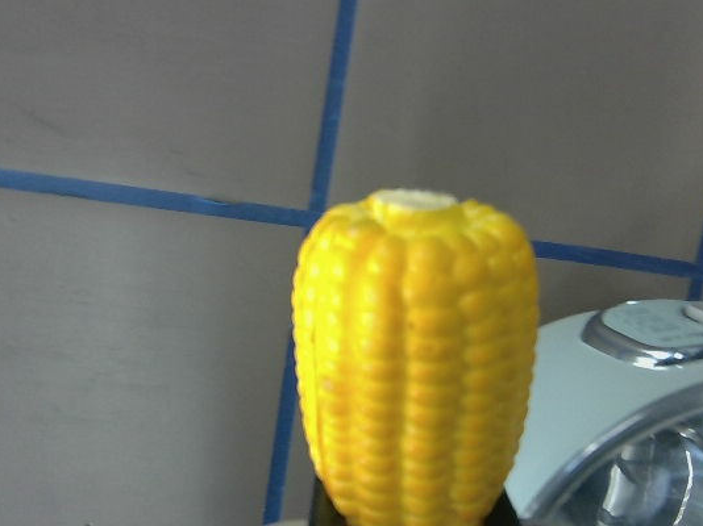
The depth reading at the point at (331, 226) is 115 mm.
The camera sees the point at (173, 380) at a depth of 342 mm.
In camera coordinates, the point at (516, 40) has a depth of 338 mm.
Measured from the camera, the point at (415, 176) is 342 mm away.
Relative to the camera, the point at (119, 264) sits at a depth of 330 mm.
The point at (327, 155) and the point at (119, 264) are 127 mm apart.
